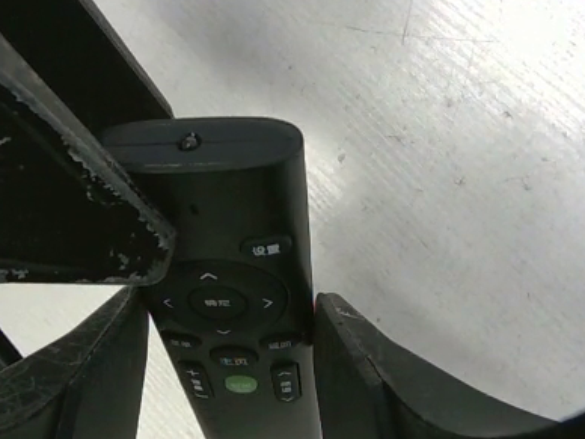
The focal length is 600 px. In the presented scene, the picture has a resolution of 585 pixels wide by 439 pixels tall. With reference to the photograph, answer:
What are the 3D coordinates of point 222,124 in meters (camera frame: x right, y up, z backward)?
(-0.013, 0.017, -0.106)

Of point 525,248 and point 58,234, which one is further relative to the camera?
point 525,248

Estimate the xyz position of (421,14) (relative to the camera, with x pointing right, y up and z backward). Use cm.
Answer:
(4.1, 6.5, -19.4)

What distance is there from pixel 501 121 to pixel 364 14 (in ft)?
0.18

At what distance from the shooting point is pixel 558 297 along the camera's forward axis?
7.55 inches

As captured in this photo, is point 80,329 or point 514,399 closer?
point 80,329

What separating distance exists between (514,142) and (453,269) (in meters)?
0.04

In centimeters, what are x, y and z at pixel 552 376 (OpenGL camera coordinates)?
(8.3, -5.0, -19.5)

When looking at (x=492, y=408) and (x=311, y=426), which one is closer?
(x=492, y=408)

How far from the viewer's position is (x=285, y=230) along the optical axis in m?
0.11

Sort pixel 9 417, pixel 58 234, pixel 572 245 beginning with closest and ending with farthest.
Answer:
pixel 9 417, pixel 58 234, pixel 572 245

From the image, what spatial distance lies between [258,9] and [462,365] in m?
0.14

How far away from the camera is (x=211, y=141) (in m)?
0.10

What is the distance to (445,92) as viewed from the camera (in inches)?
7.67

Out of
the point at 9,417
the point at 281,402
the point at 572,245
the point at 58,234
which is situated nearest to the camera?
the point at 9,417

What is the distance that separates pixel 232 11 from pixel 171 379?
14.7 centimetres

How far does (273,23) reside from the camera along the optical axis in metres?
0.21

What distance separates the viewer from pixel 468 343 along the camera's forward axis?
202 mm

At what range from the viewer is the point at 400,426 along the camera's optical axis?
2.87 inches

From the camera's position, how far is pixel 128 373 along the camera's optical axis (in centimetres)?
11.7

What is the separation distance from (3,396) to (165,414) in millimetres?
179

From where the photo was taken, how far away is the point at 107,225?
0.10 metres
